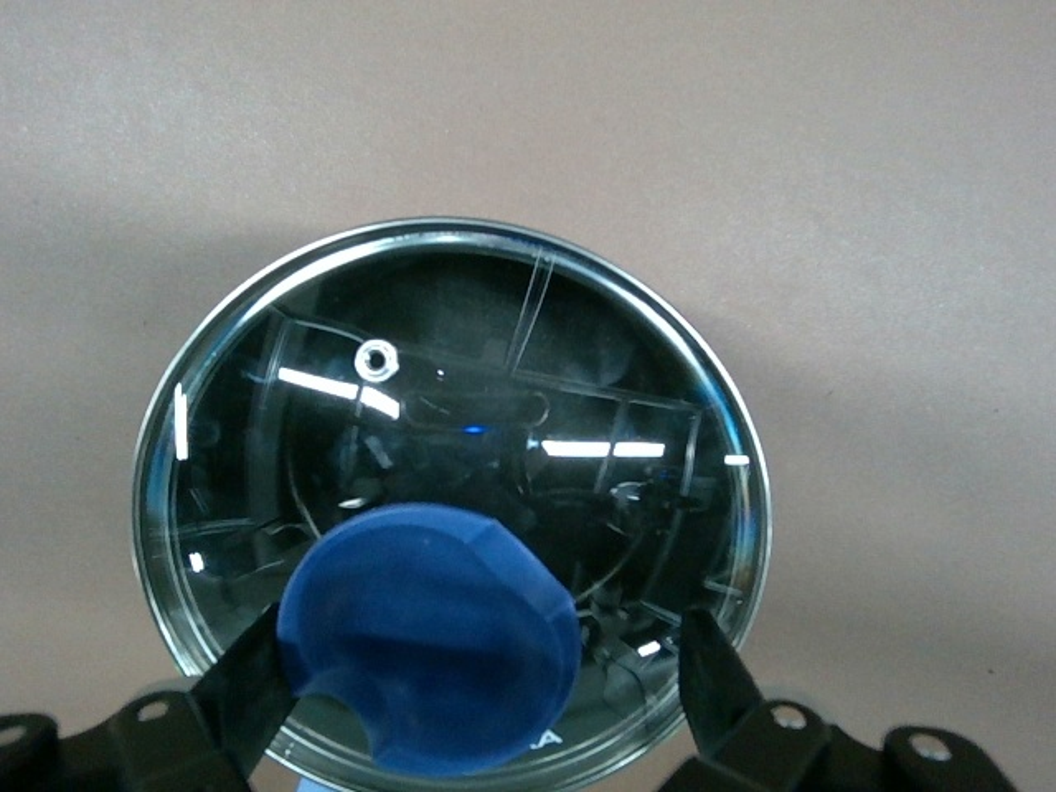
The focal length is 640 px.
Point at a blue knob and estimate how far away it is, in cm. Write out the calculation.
Pixel: (429, 636)
Edge pixels: (319, 541), (542, 733)
Size in the image = √((542 − 319)² + (733 − 541)²) = 294 px
Actual size ≈ 6.0 cm
Distance = focal length × actual size / size in the image = 640 × 6.0 / 294 = 13.1 cm
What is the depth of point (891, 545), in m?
0.265
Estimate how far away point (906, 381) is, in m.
0.251
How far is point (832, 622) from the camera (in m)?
0.272
